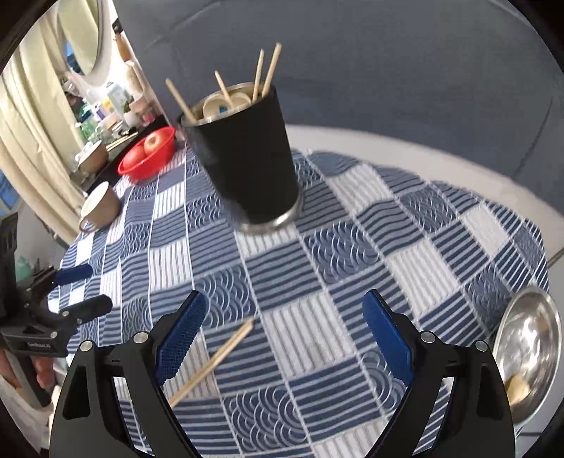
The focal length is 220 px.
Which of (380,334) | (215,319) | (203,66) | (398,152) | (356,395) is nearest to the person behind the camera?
(380,334)

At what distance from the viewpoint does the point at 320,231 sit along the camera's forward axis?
0.864 feet

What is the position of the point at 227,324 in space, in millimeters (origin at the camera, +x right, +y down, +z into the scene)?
(-60, 99, 220)

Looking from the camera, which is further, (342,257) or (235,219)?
(235,219)

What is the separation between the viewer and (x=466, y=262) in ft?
0.633

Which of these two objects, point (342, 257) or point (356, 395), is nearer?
point (356, 395)

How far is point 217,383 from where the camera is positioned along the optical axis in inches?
7.17

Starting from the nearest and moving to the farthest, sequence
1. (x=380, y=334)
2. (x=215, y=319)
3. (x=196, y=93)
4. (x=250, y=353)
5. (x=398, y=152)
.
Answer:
1. (x=380, y=334)
2. (x=250, y=353)
3. (x=215, y=319)
4. (x=398, y=152)
5. (x=196, y=93)

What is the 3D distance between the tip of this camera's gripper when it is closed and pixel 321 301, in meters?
0.100

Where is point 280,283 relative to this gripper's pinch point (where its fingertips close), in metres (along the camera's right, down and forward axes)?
(-0.003, 0.017, 0.107)

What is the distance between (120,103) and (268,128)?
740 mm

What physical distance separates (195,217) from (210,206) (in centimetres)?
3.2

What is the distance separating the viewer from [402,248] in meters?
0.227

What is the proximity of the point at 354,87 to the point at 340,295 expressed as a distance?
32.2 centimetres

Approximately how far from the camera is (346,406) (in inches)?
5.84

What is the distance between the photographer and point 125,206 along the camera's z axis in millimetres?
373

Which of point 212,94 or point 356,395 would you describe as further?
point 212,94

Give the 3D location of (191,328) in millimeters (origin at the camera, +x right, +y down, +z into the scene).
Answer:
(-44, 46, 92)

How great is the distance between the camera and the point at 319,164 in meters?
0.335

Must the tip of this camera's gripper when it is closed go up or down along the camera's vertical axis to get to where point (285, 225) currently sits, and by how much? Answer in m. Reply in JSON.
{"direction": "up", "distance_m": 0.048}

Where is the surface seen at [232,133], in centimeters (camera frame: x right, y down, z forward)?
(-4.3, -8.7, 17.0)

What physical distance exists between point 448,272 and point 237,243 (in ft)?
0.877

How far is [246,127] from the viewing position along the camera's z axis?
0.171m

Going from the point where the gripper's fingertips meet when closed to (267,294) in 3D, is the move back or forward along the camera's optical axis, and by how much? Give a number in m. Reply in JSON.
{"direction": "forward", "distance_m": 0.102}

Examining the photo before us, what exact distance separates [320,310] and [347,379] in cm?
7.8

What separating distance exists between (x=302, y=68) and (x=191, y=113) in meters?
0.236

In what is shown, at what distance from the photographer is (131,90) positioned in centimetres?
45.8
